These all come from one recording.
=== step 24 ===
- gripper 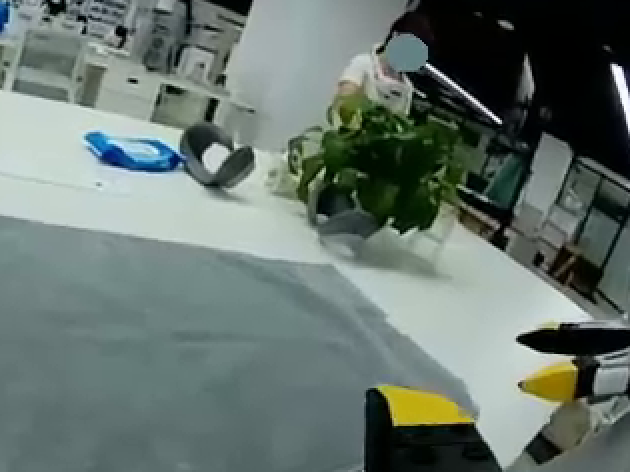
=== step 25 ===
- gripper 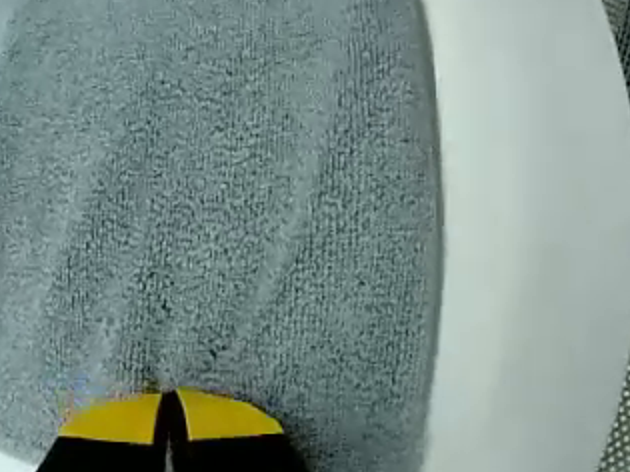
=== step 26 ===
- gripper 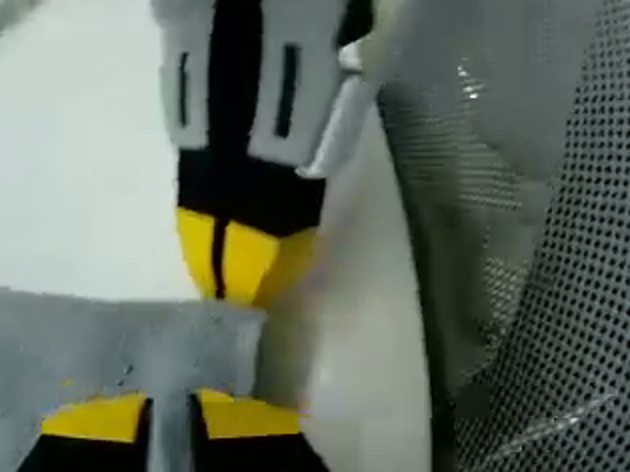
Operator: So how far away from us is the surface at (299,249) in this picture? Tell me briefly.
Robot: 0.142 m from the camera.
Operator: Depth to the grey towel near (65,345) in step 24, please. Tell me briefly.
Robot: Somewhere near 0.266 m.
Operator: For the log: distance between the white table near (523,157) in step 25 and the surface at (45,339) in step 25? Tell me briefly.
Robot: Just about 0.166 m.
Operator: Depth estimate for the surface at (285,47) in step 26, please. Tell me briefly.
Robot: The camera is 0.113 m from the surface at (285,47) in step 26.
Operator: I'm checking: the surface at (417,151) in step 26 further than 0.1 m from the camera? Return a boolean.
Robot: true
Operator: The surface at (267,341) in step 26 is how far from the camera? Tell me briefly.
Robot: 0.162 m, roughly.
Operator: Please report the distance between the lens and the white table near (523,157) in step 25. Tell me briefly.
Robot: 0.118 m, roughly.
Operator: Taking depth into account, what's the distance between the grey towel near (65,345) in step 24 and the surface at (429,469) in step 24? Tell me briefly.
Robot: About 0.280 m, straight-line.
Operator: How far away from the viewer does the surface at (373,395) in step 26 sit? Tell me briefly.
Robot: It's roughly 0.149 m from the lens.
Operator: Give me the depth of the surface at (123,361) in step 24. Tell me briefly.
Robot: The camera is 0.287 m from the surface at (123,361) in step 24.
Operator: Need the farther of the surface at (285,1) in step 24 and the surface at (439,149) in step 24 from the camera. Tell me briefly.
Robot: The surface at (285,1) in step 24 is the farther one.
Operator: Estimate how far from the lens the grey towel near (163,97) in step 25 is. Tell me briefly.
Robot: About 0.127 m from the camera.
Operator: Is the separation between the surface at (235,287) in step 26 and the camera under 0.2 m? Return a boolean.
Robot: true
